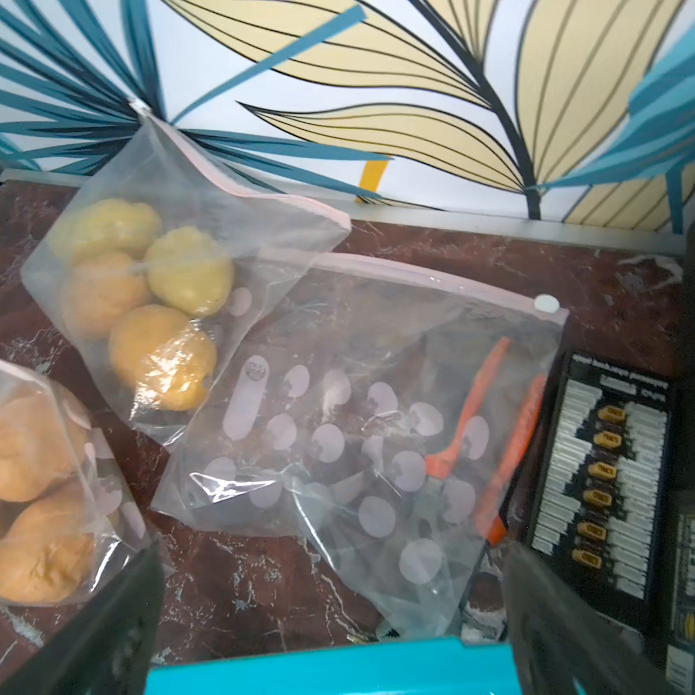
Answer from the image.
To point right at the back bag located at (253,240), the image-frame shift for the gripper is up.
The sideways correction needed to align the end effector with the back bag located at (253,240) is 0.065 meters left.
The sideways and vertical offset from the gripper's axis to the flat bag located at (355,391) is 0.017 meters right and 0.078 meters down.
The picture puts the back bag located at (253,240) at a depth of 0.315 meters.
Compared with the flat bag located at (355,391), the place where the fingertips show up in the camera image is lower.
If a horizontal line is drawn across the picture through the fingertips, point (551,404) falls above it.
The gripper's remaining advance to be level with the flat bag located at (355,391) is 0.192 meters.
